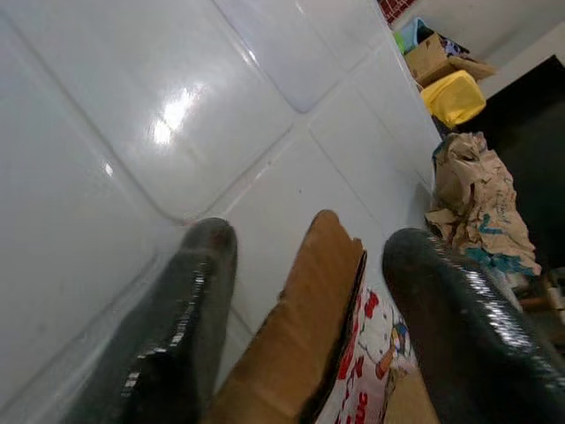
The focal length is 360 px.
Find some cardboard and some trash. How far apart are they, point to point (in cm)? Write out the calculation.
Cardboard: pixel (283, 371), depth ≈ 8.8 cm
Trash: pixel (475, 215), depth ≈ 25.1 cm
Gap in the image plane ≈ 13.9 cm
Depth gap = 25.1 − 8.8 = 16.3 cm
Distance = √(gap in the image plane² + depth gap²) = √(13.9² + 16.3²) = 21.4 cm
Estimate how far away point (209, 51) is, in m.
0.155
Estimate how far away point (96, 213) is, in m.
0.092
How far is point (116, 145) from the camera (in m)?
0.105
